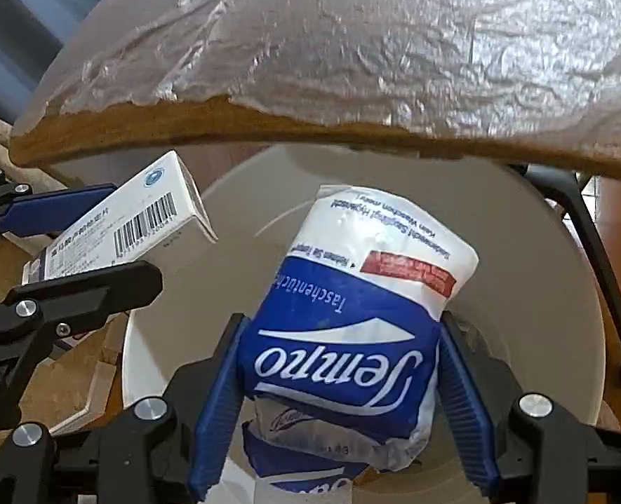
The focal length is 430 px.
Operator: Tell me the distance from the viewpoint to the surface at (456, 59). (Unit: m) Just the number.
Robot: 0.152
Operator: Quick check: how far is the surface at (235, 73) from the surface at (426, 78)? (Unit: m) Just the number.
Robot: 0.095
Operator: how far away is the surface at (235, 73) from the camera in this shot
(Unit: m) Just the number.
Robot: 0.197
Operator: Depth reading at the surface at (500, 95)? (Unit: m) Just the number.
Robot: 0.139
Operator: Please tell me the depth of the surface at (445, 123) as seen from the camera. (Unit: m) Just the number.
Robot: 0.144
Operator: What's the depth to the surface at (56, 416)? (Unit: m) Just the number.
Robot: 1.027
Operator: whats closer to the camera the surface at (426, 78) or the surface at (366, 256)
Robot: surface at (366, 256)
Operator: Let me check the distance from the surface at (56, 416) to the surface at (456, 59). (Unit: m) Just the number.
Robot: 1.308
